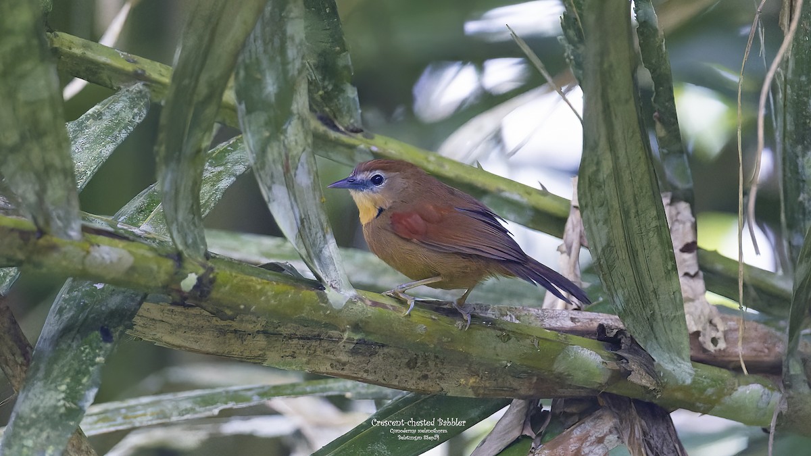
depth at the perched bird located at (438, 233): 54.5 cm.
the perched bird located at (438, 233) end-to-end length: 15.3 cm.
